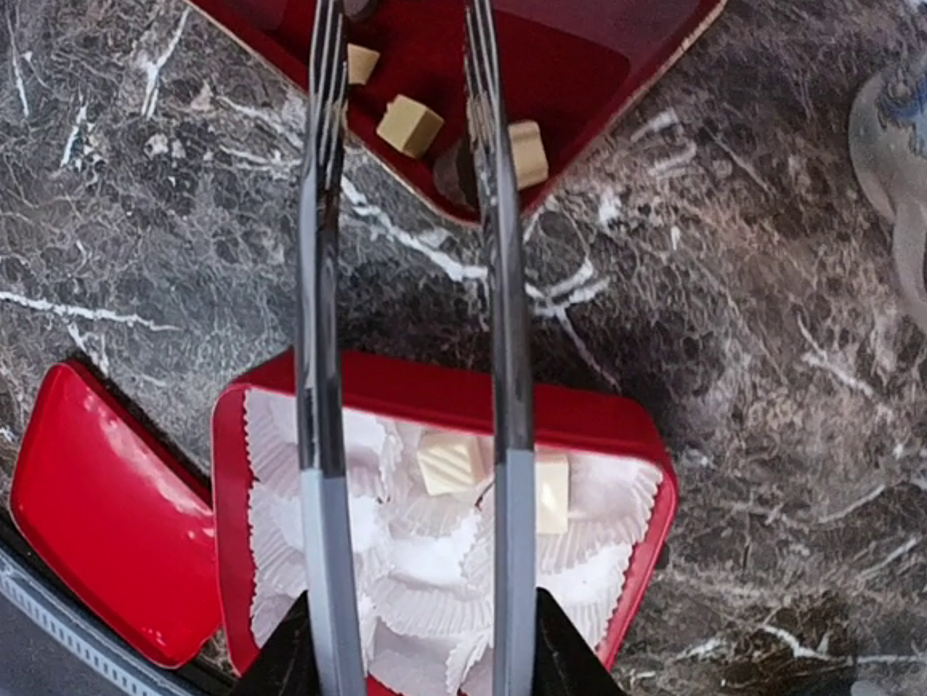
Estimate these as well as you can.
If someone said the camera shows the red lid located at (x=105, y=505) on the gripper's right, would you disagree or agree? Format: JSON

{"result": "disagree"}

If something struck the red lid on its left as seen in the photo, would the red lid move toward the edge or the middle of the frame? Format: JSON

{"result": "the middle"}

